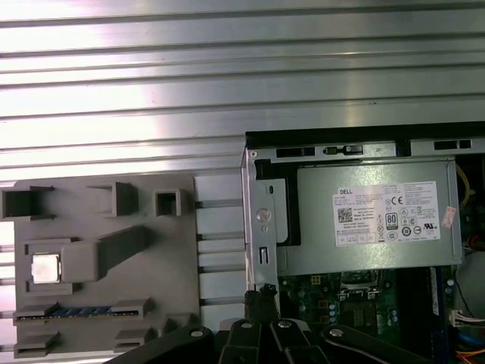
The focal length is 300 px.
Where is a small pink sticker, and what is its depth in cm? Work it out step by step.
Location: (449, 218)
Edges: (445, 227), (452, 207)
Apparent size = sqrt((452 - 445)**2 + (227 - 207)**2) = 21 px
Actual size ~ 1.6 cm
Distance = focal length * actual size / apparent size = 300 * 1.6 / 21 = 22.9 cm
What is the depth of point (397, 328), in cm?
35.3
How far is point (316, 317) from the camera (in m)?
0.350
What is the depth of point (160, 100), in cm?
37.6
